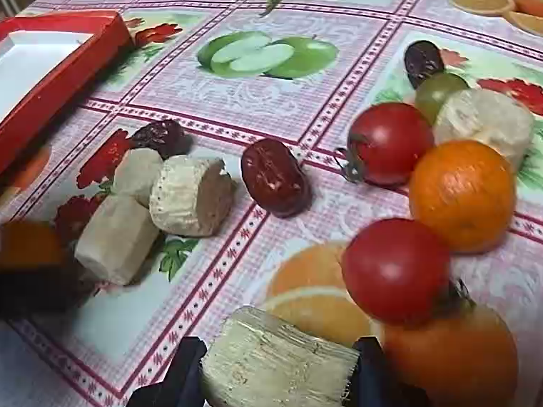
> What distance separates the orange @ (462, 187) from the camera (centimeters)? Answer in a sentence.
Seen from the camera, the orange @ (462, 187) lies at a depth of 12.0 cm.
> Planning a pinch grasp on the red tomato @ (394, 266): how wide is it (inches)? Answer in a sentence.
From the image, the width of the red tomato @ (394, 266) is estimated at 1.2 in.
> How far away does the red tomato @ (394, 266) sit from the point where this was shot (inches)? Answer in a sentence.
In this image, the depth of the red tomato @ (394, 266) is roughly 4.6 in.
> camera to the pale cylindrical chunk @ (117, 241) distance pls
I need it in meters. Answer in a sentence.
In this image, the depth of the pale cylindrical chunk @ (117, 241) is roughly 0.151 m.
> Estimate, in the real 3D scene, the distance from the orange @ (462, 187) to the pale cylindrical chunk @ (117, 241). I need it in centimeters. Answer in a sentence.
The straight-line distance between the orange @ (462, 187) and the pale cylindrical chunk @ (117, 241) is 11.6 cm.
